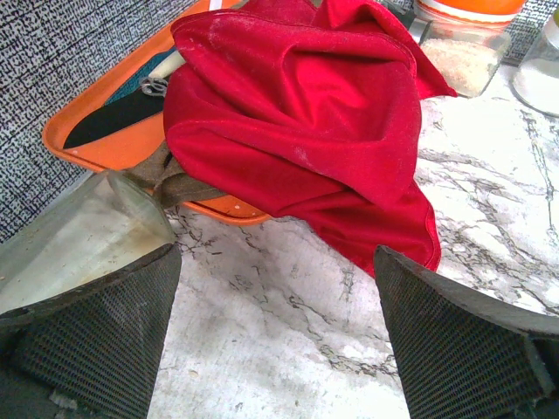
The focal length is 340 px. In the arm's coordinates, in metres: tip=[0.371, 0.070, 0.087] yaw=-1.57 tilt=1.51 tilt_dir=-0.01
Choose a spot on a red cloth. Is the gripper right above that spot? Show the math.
Red cloth: pixel (292, 113)
Going straight down, the gripper lands at: (262, 316)
Offset right in the picture ≈ 0.018 m
Offset up in the picture ≈ 0.136 m
Picture right, in the arm's axes = (cos(yaw), sin(yaw)) = (cos(-1.57), sin(-1.57)) = (0.001, -1.000)
Picture up, in the arm's axes = (-sin(yaw), cos(yaw)) = (1.000, 0.001)
Move = offset right × picture right + offset up × picture up = 0.018 × (0.001, -1.000) + 0.136 × (1.000, 0.001) = (0.136, -0.018) m
Goal = tip + move = (0.371, 0.070) + (0.136, -0.018) = (0.507, 0.052) m
Distance to move = √(0.136² + (-0.018)²) = 0.137 m
Lined up (within 0.02 m)? 0.137 ≥ 0.02, so no
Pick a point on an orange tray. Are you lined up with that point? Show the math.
Orange tray: pixel (120, 150)
Going straight down, the gripper lands at: (262, 316)
Offset right in the picture ≈ -0.125 m
Offset up in the picture ≈ 0.140 m
Picture right, in the arm's axes = (cos(yaw), sin(yaw)) = (cos(-1.57), sin(-1.57)) = (0.001, -1.000)
Picture up, in the arm's axes = (-sin(yaw), cos(yaw)) = (1.000, 0.001)
Move = offset right × picture right + offset up × picture up = -0.125 × (0.001, -1.000) + 0.140 × (1.000, 0.001) = (0.140, 0.125) m
Goal = tip + move = (0.371, 0.070) + (0.140, 0.125) = (0.511, 0.195) m
Distance to move = √(0.140² + 0.125²) = 0.188 m
Lined up (within 0.02 m)? 0.188 ≥ 0.02, so no
